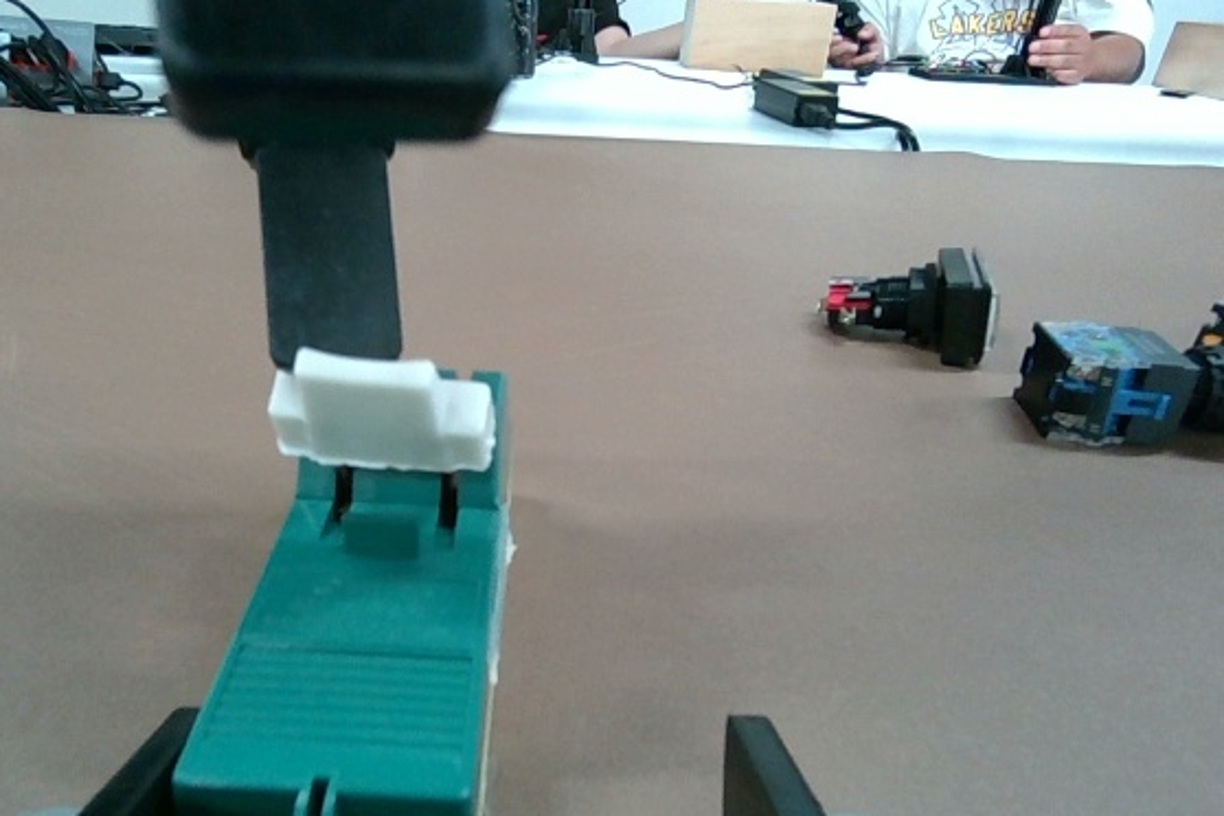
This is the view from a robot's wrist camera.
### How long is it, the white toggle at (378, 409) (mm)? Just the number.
39

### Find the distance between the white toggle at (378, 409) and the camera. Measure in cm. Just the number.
14.3

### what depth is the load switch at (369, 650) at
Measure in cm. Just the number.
14.1

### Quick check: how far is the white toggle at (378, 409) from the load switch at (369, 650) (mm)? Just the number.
40

